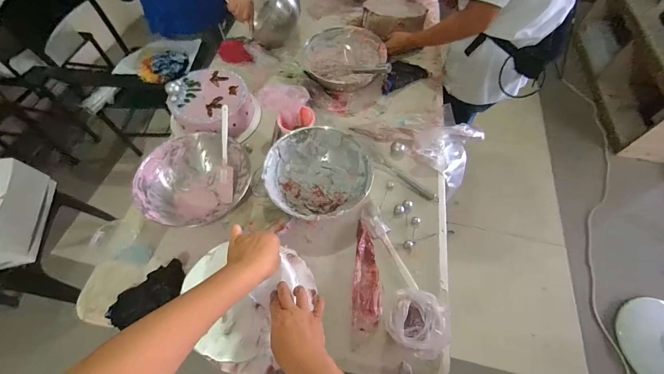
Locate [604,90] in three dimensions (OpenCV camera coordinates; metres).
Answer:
(1.717, -0.605, 1.842)

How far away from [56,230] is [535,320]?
217.5 cm

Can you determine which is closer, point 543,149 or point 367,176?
point 367,176

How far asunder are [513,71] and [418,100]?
0.262 metres

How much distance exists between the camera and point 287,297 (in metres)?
0.456

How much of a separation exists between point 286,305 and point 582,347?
1318mm

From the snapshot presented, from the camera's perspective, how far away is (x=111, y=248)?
24.48 inches

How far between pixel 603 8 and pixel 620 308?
1.869 m

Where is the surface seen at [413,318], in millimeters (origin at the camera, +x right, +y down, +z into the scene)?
(139, 223, 498)

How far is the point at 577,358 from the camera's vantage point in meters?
1.127

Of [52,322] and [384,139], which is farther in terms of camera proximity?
[52,322]

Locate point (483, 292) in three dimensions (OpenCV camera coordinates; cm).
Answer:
(73.3, 50.6, 140.7)

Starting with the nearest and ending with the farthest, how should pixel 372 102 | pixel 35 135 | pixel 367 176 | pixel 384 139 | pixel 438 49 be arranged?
1. pixel 367 176
2. pixel 384 139
3. pixel 372 102
4. pixel 438 49
5. pixel 35 135

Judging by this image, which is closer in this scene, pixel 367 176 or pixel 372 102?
pixel 367 176

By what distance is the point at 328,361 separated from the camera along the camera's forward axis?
0.397 meters

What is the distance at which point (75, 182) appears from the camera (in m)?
1.612

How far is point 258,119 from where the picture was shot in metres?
0.839

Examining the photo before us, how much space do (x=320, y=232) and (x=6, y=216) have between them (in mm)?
959

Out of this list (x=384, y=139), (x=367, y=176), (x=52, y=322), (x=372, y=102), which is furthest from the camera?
(x=52, y=322)

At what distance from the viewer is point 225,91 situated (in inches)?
30.77

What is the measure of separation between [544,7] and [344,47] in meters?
0.511

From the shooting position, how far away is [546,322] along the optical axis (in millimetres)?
1207

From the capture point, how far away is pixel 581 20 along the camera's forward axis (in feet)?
6.702
